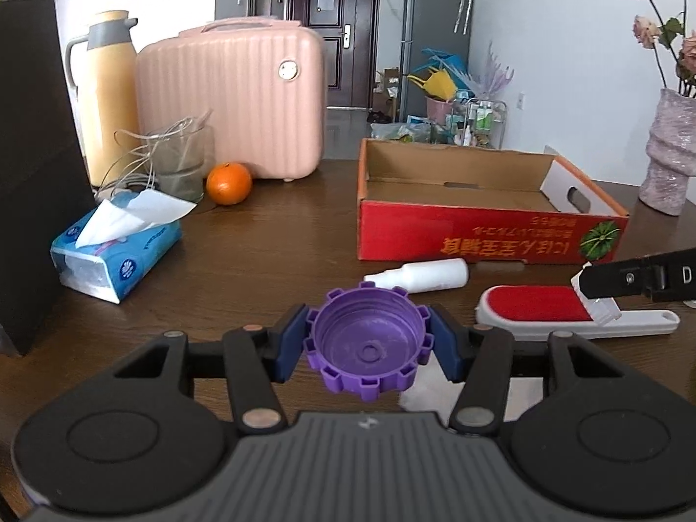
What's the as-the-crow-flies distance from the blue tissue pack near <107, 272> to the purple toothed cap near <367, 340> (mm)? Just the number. 270
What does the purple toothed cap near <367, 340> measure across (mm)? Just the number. 46
